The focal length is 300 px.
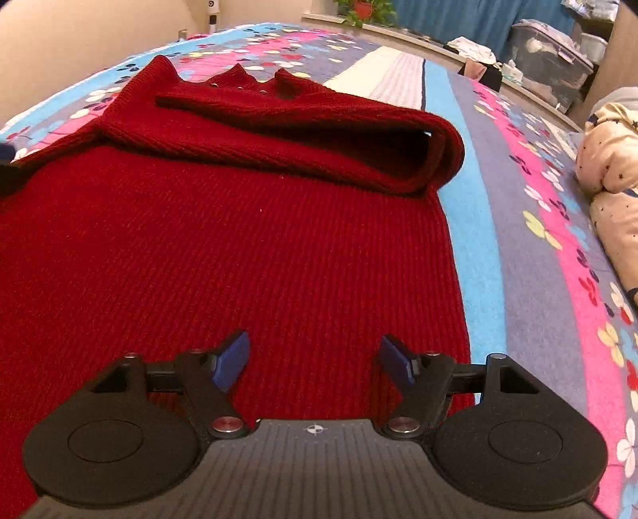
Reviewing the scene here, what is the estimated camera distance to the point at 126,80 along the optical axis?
1.428 ft

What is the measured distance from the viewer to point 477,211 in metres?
0.31

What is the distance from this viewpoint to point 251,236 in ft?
0.68

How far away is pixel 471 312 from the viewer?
0.690ft

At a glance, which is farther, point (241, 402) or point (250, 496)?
point (241, 402)

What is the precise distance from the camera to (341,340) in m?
0.17

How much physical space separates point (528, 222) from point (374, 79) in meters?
0.49

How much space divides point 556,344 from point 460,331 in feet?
0.45

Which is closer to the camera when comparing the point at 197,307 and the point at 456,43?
the point at 197,307

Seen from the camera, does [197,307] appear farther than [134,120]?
No

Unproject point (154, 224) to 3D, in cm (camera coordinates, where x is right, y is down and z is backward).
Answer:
(-12.0, -3.2, -19.8)

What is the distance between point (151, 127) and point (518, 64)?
6.872 ft

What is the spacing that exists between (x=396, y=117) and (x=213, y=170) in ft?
0.56

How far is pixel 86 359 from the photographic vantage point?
0.422 ft

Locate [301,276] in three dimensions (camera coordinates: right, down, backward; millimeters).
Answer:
(-9, 6, -193)

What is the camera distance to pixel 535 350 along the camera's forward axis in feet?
0.65

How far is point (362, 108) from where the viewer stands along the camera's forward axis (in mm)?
246

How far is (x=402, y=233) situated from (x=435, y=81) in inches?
32.75

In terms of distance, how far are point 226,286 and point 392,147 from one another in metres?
0.20

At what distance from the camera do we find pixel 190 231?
0.657 ft

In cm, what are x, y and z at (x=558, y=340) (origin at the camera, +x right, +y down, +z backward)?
(23.4, 7.0, -21.0)

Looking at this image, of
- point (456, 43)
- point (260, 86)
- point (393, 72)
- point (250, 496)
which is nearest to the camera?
point (250, 496)

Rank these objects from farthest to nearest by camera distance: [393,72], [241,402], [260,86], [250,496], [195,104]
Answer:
[393,72], [260,86], [195,104], [241,402], [250,496]
